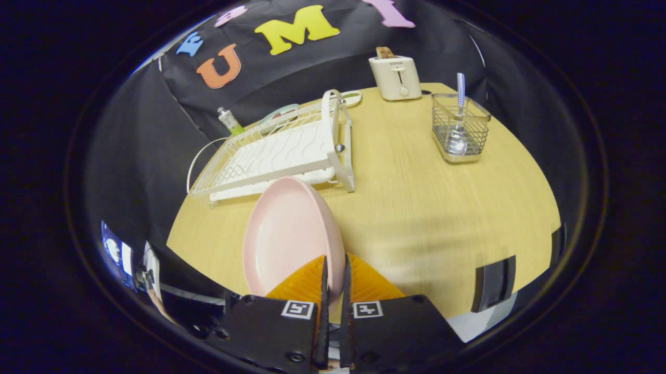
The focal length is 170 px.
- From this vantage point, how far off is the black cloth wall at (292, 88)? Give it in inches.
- 24.6 in.
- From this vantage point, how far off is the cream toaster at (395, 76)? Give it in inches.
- 12.5 in.
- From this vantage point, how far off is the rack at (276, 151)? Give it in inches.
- 15.5 in.
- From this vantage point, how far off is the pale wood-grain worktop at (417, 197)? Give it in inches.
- 8.3 in.
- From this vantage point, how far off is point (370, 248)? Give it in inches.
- 7.1 in.
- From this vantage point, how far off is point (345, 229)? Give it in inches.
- 8.2 in.
